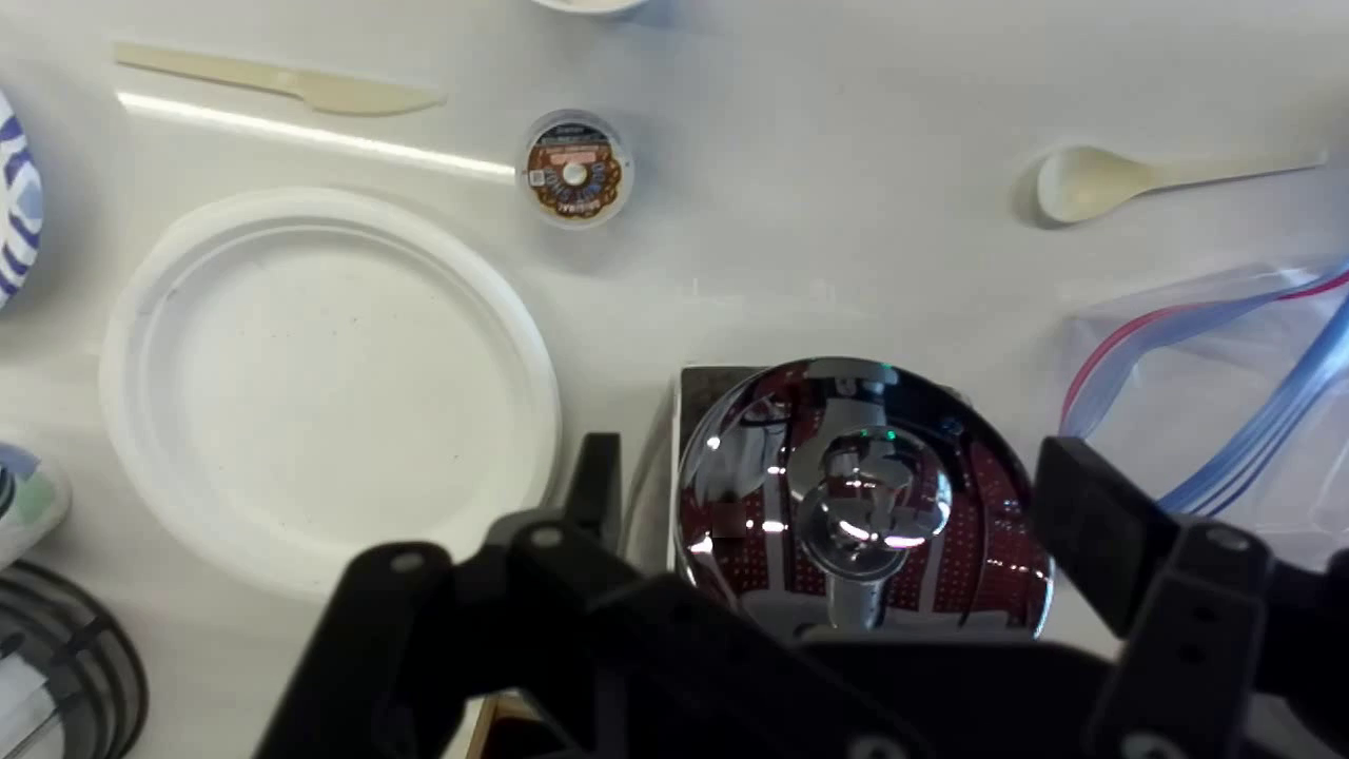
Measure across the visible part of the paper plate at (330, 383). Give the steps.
Physical span ≈ 22.1 cm
Edges: (113, 441), (535, 327)
Span in pixels = √((535 − 113)² + (441 − 327)²) = 437 px
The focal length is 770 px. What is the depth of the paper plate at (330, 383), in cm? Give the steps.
Depth = focal length × physical span / span in pixels = 770 × 22.1 / 437 = 38.9 cm
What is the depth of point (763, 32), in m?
0.36
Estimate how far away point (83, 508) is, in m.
0.42
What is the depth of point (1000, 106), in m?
0.37
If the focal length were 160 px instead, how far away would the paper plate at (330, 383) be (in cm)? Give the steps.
Depth = focal length × physical span / span in pixels = 160 × 22.1 / 437 = 8.1 cm
